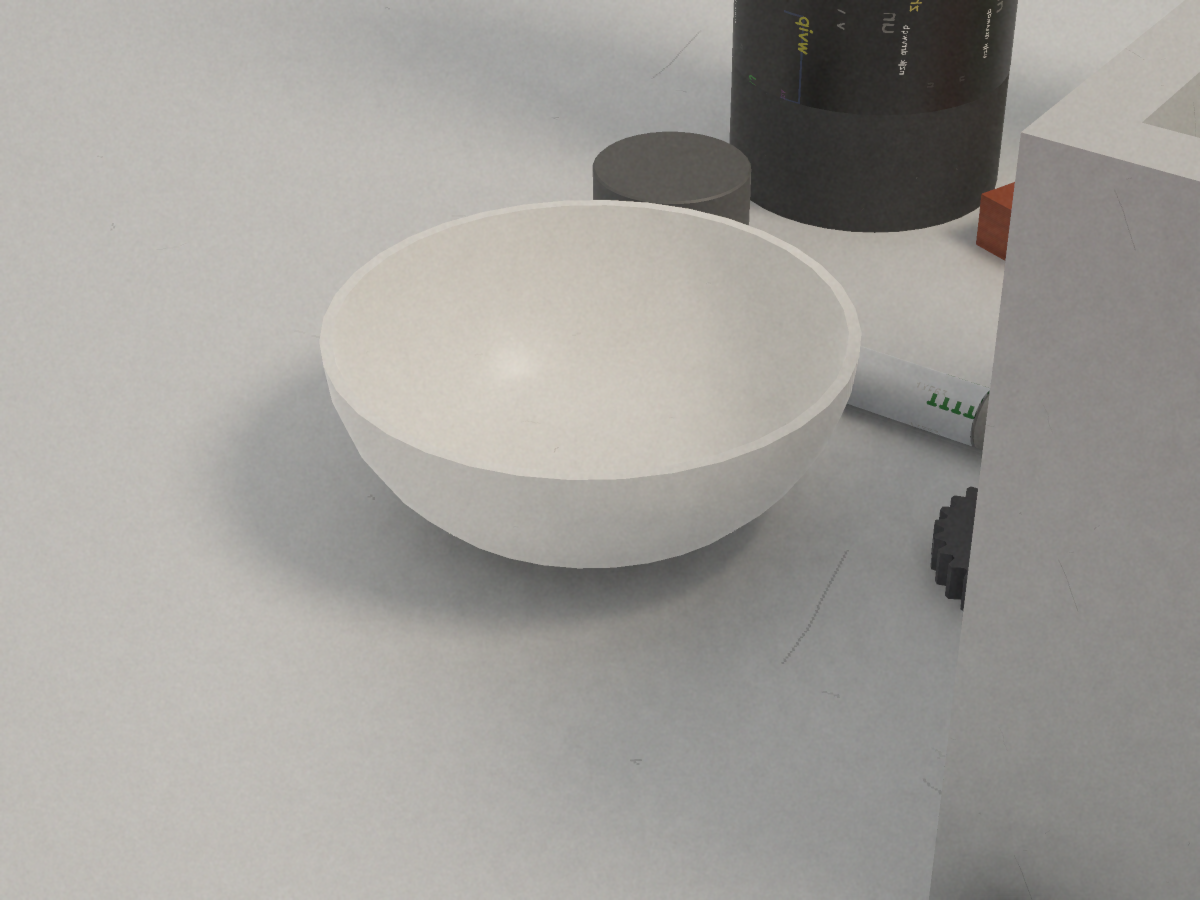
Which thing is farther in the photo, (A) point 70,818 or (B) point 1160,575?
(A) point 70,818

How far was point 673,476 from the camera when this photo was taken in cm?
45.3

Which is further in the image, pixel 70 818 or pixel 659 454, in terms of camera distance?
pixel 659 454

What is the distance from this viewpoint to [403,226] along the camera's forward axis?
0.65 metres

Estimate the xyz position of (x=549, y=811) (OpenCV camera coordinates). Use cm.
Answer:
(-1.1, 7.6, 43.7)

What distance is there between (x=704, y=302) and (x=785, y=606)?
10.0 cm

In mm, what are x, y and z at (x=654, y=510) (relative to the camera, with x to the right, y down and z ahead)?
(12, 13, 459)

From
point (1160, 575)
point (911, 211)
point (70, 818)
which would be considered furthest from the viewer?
point (911, 211)

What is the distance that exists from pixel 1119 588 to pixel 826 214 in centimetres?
31.5

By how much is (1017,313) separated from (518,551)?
17.3 centimetres

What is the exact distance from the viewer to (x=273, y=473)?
540 mm

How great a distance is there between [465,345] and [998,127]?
0.20 m

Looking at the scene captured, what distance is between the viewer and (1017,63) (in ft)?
2.47

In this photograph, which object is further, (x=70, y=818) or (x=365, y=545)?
(x=365, y=545)

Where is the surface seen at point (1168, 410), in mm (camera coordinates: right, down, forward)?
(89, -6, 326)

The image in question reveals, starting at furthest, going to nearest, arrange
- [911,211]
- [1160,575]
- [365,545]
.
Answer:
[911,211]
[365,545]
[1160,575]

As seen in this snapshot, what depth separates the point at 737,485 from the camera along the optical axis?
1.522ft

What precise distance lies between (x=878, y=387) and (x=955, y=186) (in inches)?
4.77

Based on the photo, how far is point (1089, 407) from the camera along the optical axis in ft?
1.10

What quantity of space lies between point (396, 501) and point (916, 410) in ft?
0.46

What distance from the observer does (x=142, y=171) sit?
68.5 cm

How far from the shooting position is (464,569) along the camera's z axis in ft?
1.66

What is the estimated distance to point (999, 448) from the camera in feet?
1.15
